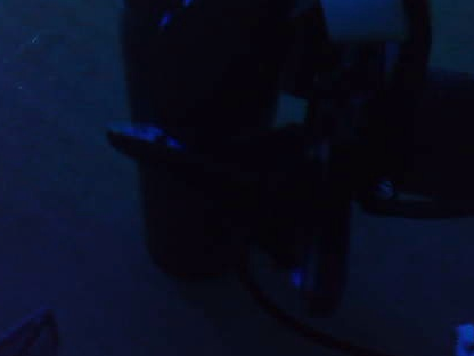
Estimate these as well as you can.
Question: Tell me the horizontal and vertical moves to align the end effector with the thermos cup near (210,24).
Answer: Shift 2.2 cm to the left and 2.8 cm up.

Question: From where this photo was taken, how far away is the thermos cup near (210,24)?
Answer: It's about 16.7 cm away.

